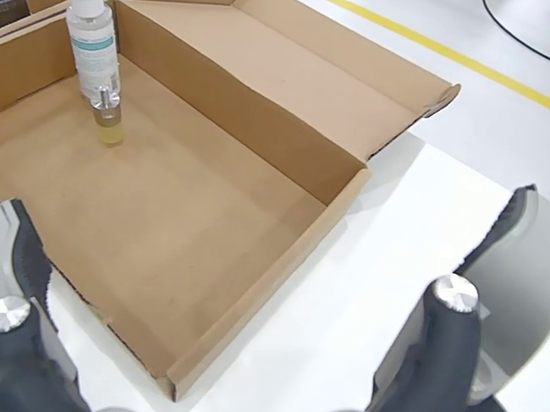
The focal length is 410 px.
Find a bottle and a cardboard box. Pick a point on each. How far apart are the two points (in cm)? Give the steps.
Bottle: pixel (89, 14), depth ≈ 34.9 cm
Cardboard box: pixel (254, 111), depth ≈ 38.2 cm
Gap across the image ≈ 16.4 cm
Depth gap = 38.2 - 34.9 = 3.3 cm
Total distance = √(gap across the image² + depth gap²) = √(16.4² + 3.3²) = 16.7 cm
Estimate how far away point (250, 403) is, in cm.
27.3
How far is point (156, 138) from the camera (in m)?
0.405
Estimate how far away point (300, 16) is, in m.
0.568
